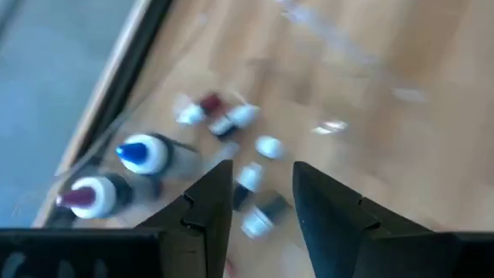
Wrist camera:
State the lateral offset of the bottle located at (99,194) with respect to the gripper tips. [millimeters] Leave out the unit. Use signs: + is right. -107
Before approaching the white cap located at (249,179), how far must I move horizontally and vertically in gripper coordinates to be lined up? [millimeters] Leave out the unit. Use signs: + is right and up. [-4, -80]
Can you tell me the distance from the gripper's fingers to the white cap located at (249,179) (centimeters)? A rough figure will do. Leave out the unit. 15
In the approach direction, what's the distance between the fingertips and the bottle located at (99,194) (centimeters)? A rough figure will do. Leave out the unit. 6
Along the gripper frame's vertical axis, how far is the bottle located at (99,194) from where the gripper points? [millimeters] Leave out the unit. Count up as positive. -50
